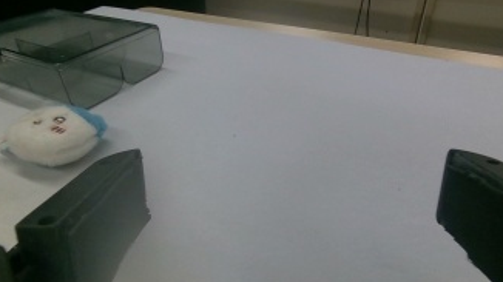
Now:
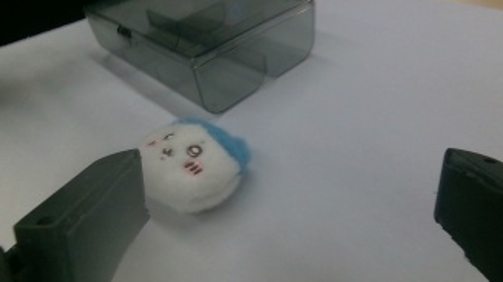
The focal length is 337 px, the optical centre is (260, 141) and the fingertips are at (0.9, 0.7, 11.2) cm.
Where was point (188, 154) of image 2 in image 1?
[54, 121]
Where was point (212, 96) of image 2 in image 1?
[79, 98]
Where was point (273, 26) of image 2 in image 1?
[126, 44]
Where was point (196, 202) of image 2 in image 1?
[62, 153]
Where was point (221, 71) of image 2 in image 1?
[86, 82]
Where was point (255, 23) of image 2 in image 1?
[110, 40]
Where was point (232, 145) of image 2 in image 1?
[90, 117]
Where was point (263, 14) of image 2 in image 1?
[116, 35]
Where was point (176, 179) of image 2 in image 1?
[45, 137]
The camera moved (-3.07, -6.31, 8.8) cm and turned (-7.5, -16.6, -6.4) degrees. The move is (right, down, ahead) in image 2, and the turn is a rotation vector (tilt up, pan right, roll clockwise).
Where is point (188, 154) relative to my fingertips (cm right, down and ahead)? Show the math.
Match in image 1: (54, 121)
Lens distortion: small
Without the rotation = (54, 121) rotated by (7.5, 16.6, 6.4) degrees = (173, 65)
Disparity in y = 65 - 154 = -89 px
Pixels from centre = 65 - 141 = -76 px
Depth = (focal length × move down - pixels from centre × move ahead) / disparity = (337 × (-6.31) - (-76) × 8.8) / (-89) = (-2126.47 - (-668.8)) / (-89) = -1457.67 / (-89) = 16.4 cm
Right of the camera = (x - centre x) × depth / focal length = (188 - 260) × 16.4 / 337 = -3.5 cm
Down from the camera = (y - centre y) × depth / focal length = (154 - 141) × 16.4 / 337 = 0.6 cm
Offset = (right, down, depth) - fingertips = (-3.5, 0.6, 16.4) - (0.9, 0.7, 11.2) = (-4.4, -0.1, 5.2) cm
Between the fingers? no
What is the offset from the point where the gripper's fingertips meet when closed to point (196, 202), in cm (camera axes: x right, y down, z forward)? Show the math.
Match in image 1: (62, 153)
Lens distortion: small
Without the rotation = (62, 153) rotated by (7.5, 16.6, 6.4) degrees = (178, 95)
Disparity in y = 95 - 202 = -107 px
Pixels from centre = 95 - 141 = -46 px
Depth = (focal length × move down - pixels from centre × move ahead) / disparity = (337 × (-6.31) - (-46) × 8.8) / (-107) = (-2126.47 - (-404.8)) / (-107) = -1721.67 / (-107) = 16.1 cm
Right of the camera = (x - centre x) × depth / focal length = (196 - 260) × 16.1 / 337 = -3.1 cm
Down from the camera = (y - centre y) × depth / focal length = (202 - 141) × 16.1 / 337 = 2.9 cm
Offset = (right, down, depth) - fingertips = (-3.1, 2.9, 16.1) - (0.9, 0.7, 11.2) = (-4.0, 2.2, 4.9) cm
Between the fingers? no
